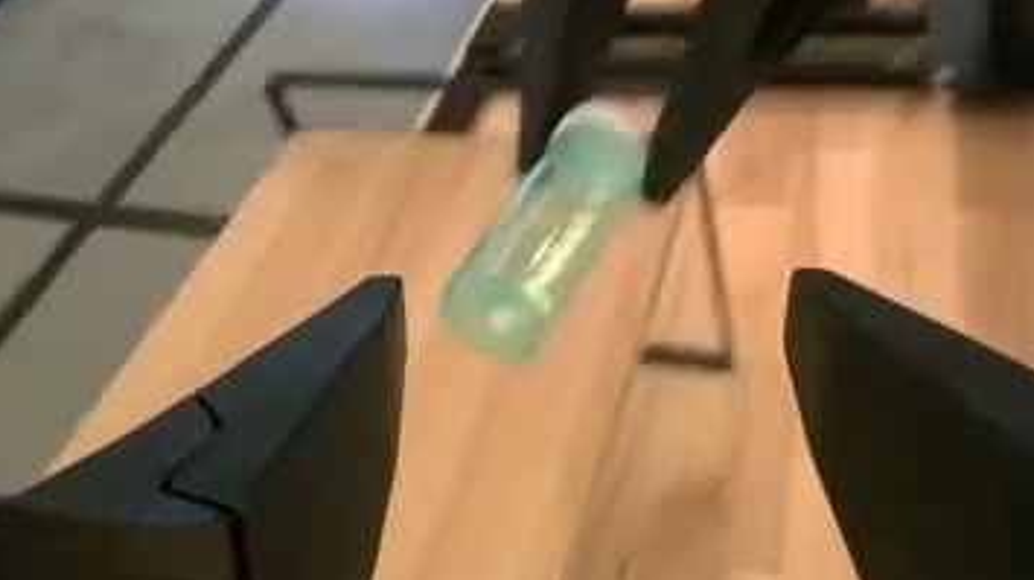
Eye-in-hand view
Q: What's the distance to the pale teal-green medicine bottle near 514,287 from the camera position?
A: 186 millimeters
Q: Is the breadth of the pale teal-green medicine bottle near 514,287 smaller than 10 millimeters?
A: No
